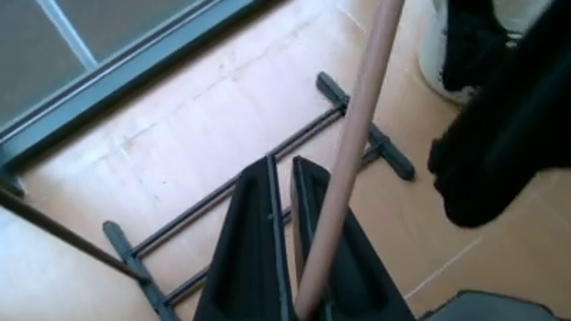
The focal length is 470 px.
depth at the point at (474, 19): 105 centimetres.
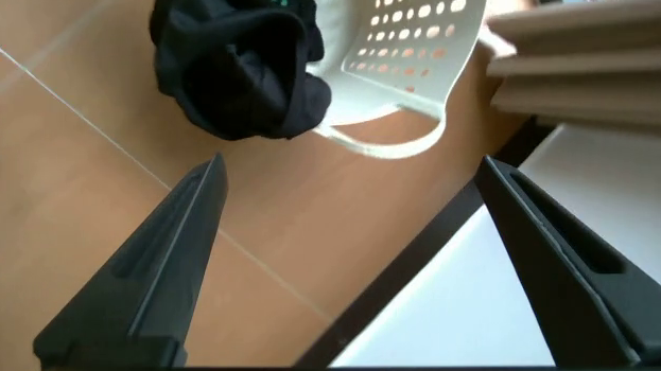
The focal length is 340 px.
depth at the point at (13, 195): 49 centimetres.
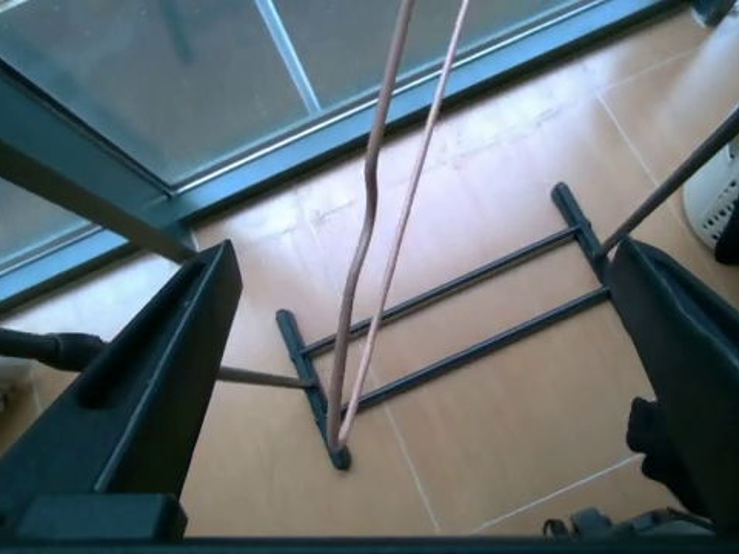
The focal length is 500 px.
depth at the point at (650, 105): 122 centimetres.
